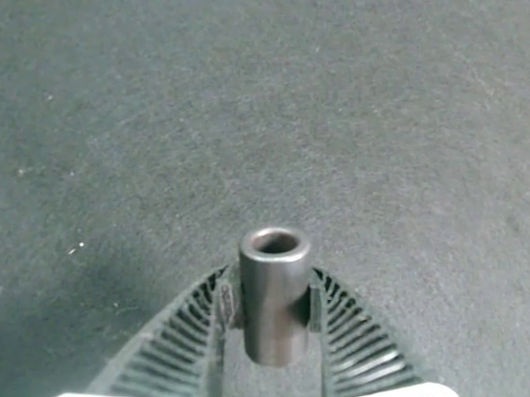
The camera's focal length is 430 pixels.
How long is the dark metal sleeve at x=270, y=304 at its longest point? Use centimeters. 4.1 centimeters
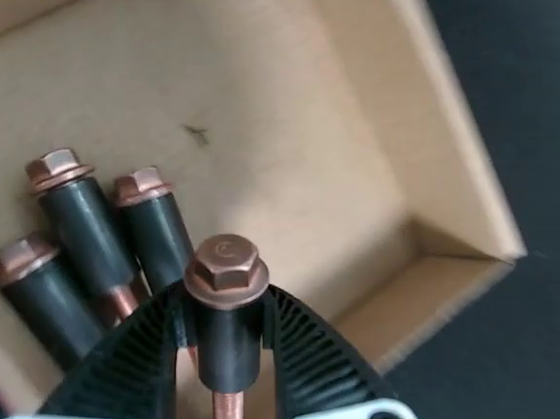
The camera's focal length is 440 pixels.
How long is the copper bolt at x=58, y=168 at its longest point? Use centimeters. 1.8 centimeters
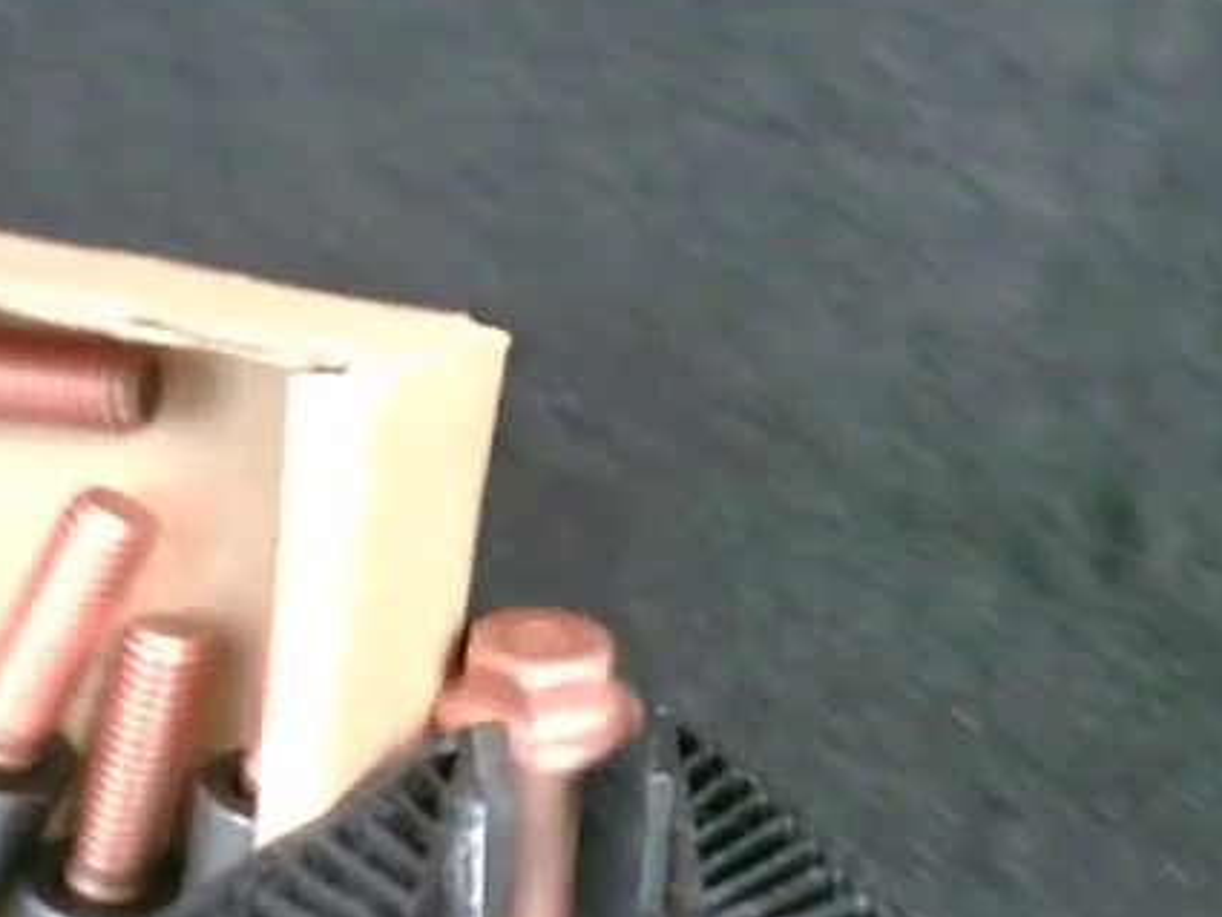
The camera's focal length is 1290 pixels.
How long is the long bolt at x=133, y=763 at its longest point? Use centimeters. 3.4 centimeters
